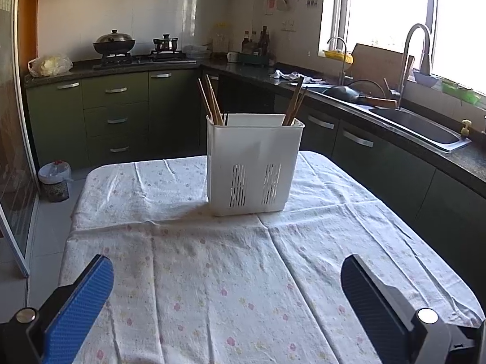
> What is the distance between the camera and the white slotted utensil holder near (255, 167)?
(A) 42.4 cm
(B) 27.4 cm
(A)
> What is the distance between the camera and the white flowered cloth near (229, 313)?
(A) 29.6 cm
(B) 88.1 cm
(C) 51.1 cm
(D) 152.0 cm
(A)
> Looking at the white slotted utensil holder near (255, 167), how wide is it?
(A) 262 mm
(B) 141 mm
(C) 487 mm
(B)
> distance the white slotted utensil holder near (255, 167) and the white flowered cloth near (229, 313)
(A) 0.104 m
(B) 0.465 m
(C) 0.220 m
(C)
